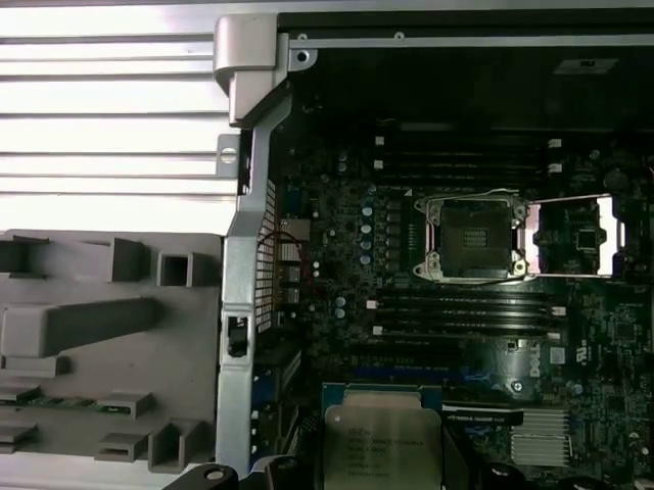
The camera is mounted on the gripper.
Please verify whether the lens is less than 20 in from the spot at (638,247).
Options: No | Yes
Yes
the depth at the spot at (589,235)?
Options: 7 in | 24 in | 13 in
13 in
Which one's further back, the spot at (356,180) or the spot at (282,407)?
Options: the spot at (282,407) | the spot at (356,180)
the spot at (356,180)
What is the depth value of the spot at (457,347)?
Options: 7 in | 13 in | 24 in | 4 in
13 in
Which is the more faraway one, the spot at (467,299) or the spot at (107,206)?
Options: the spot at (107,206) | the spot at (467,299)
the spot at (107,206)
